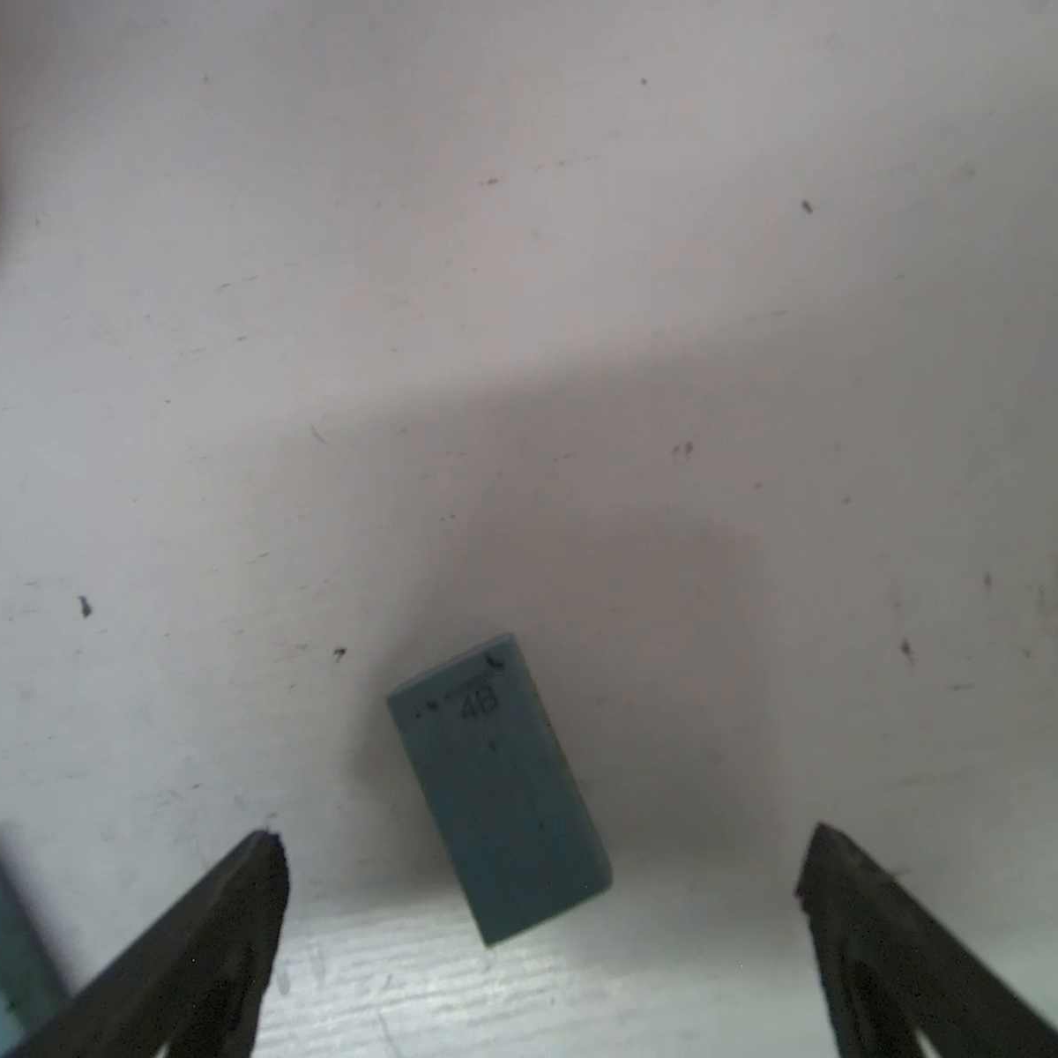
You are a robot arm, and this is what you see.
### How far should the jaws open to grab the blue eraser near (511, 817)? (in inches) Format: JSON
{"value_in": 1.0}

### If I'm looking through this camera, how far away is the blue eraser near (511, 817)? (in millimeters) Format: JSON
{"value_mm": 104}

